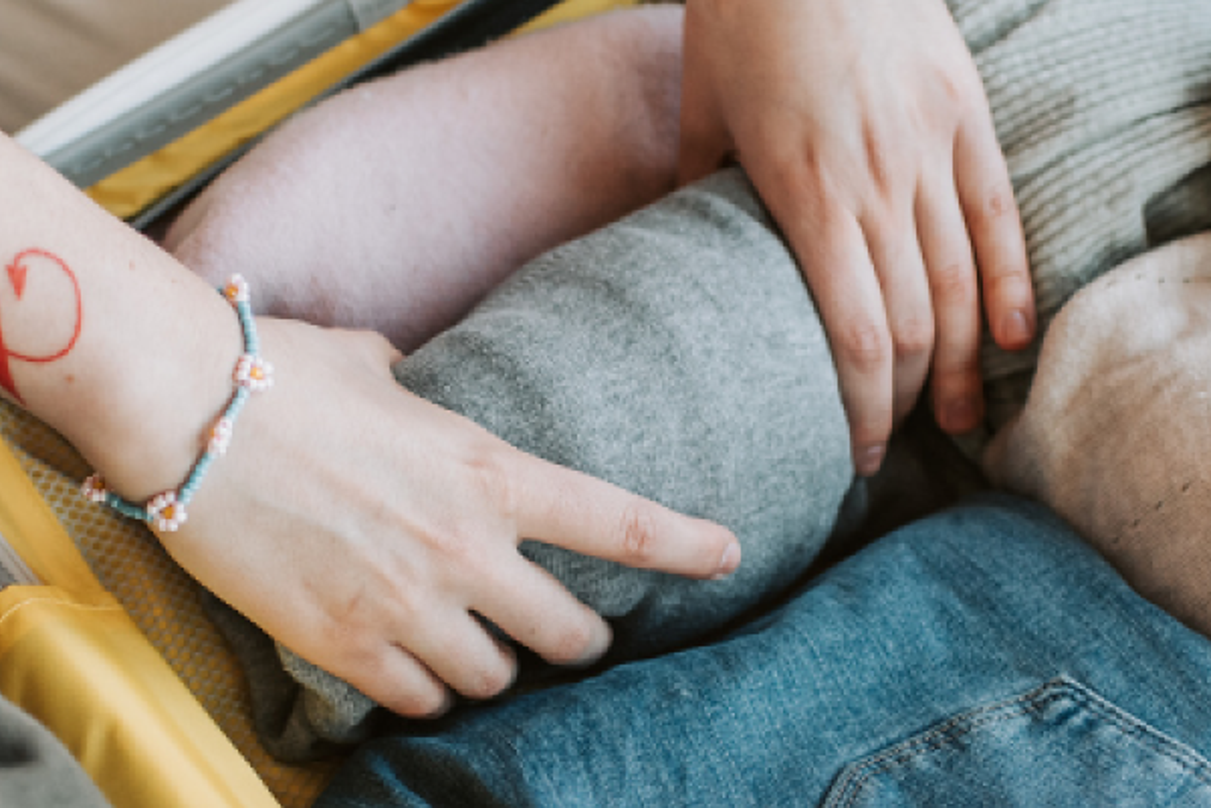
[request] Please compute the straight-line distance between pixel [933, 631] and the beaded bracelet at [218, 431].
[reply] 7.7 inches
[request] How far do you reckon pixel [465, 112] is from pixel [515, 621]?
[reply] 7.5 inches
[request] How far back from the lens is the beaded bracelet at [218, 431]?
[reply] 20.8 inches
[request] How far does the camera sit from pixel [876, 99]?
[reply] 23.7 inches
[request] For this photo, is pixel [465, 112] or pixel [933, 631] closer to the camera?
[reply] Pixel [933, 631]
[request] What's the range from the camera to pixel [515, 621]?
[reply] 21.1 inches
